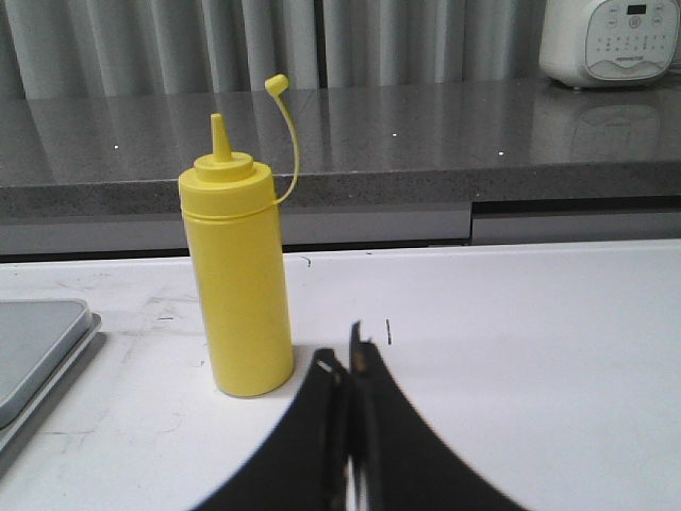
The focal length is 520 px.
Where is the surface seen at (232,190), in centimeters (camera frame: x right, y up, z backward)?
(-6.5, 3.3, -32.4)

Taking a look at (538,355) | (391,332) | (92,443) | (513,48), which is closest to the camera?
(92,443)

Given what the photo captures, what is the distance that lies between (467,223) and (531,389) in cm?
25.0

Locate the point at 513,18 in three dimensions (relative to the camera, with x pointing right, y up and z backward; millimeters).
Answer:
(361, 459, -1082)

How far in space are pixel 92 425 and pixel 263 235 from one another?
0.184 metres

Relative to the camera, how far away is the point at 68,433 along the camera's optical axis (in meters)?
0.365

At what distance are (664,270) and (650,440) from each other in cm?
25.1

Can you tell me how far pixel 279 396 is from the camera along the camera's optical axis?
15.29 inches

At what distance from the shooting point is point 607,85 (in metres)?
0.906

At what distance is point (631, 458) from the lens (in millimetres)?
318

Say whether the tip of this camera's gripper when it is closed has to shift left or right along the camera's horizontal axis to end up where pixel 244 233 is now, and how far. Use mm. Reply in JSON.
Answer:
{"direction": "left", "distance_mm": 63}

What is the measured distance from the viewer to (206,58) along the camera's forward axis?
3.836 ft

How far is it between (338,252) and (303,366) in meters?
0.206

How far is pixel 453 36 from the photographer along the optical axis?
1108 millimetres

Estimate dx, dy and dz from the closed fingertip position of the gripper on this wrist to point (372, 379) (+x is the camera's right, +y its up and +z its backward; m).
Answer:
(0.003, 0.007, 0.022)

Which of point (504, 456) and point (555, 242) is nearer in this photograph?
point (504, 456)

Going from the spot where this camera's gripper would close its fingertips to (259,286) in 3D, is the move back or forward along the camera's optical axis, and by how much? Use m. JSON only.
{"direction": "forward", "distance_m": 0.238}

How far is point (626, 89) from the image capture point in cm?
92.6

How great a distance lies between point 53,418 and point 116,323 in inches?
4.95

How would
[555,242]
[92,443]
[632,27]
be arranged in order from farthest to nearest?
[632,27]
[555,242]
[92,443]

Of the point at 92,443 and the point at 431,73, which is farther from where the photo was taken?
the point at 431,73

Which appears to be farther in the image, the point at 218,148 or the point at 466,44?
the point at 466,44

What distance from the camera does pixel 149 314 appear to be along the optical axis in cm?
50.5

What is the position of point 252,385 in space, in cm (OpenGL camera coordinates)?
(-6.2, -10.4, -38.3)

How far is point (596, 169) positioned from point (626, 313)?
0.540 ft

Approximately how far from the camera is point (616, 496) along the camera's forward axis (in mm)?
295

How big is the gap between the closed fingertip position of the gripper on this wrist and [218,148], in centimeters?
25.0
